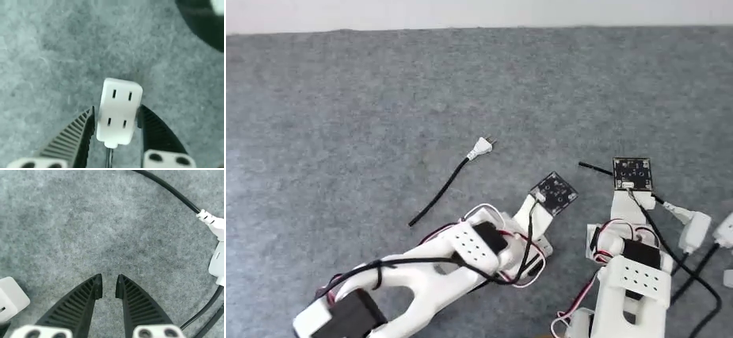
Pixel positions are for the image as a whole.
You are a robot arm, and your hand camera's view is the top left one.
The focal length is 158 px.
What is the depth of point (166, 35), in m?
0.13
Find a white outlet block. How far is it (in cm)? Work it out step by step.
Location: (119, 104)
Edges: (112, 148), (124, 80)
Apparent size = √((124 - 112)² + (148 - 80)²) = 69 px
True size ≈ 5.2 cm
Distance = focal length × true size / apparent size = 158 × 5.2 / 69 = 11.9 cm
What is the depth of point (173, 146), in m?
0.08
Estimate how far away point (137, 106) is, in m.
0.11
